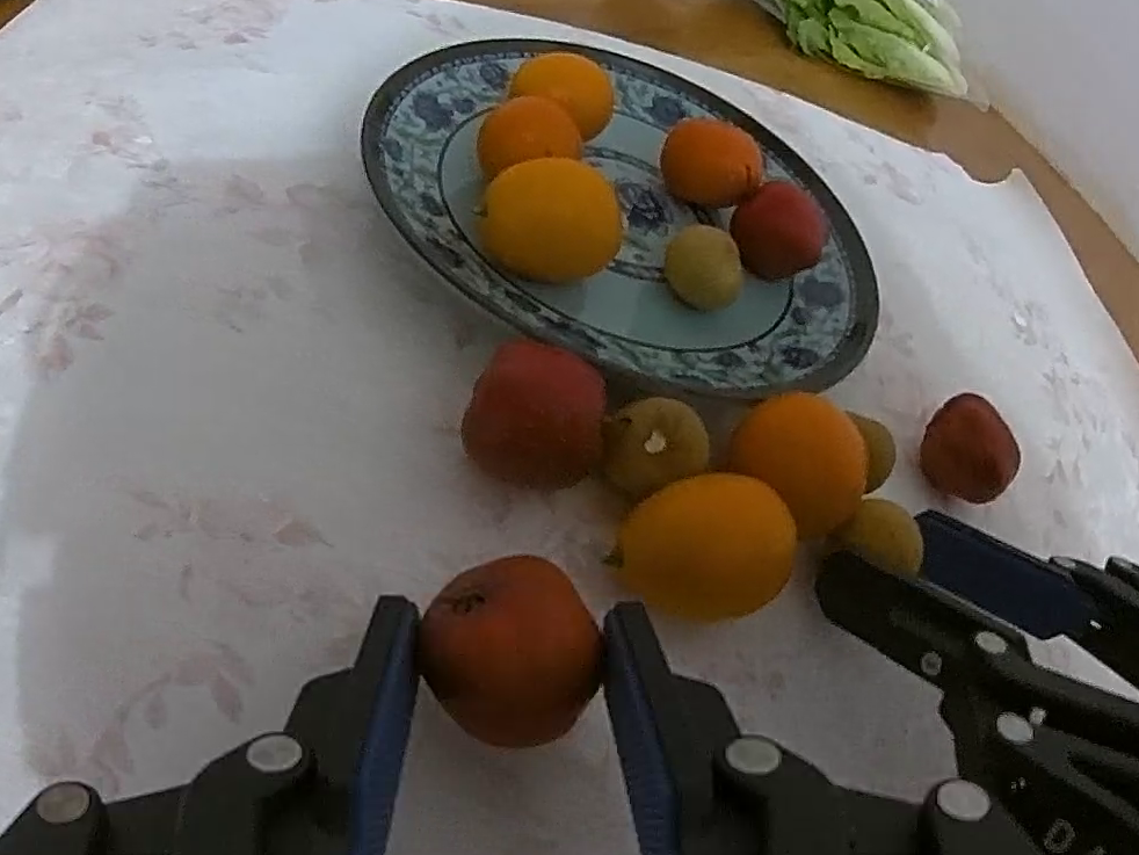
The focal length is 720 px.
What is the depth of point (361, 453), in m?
0.15
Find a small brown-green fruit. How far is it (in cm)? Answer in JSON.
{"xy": [659, 436], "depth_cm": 15.2}
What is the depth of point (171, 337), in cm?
15.8
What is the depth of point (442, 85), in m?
0.22
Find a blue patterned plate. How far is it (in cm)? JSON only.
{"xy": [800, 332], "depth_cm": 20.5}
